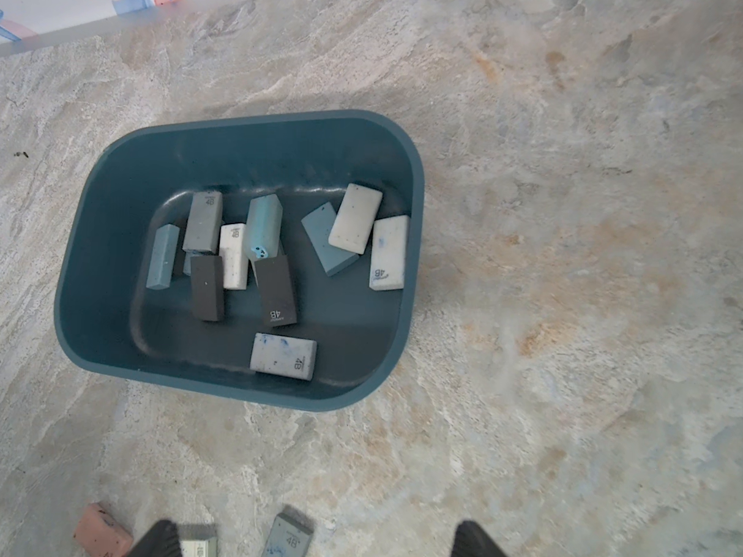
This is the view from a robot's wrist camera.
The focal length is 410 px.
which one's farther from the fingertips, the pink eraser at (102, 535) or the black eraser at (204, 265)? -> The pink eraser
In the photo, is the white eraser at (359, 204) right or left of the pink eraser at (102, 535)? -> Right
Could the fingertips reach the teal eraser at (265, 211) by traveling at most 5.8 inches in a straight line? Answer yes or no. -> No
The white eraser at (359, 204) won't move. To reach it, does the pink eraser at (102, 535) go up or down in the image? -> Up
